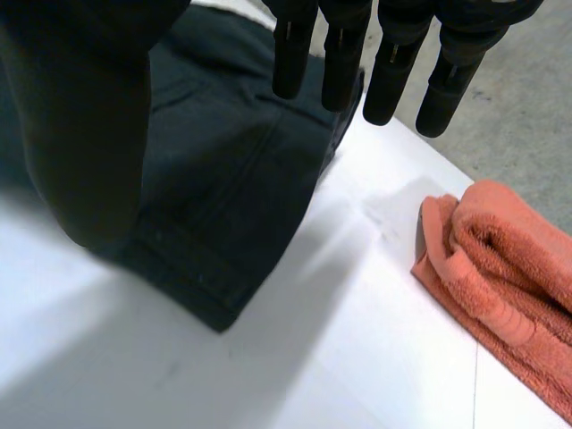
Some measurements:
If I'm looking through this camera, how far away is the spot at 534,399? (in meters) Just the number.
0.235
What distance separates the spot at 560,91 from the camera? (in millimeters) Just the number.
509
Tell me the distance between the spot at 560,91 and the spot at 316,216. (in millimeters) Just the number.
492
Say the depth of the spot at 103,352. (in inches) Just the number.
4.8
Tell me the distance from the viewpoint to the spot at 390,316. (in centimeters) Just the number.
21.9
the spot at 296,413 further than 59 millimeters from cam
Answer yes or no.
Yes
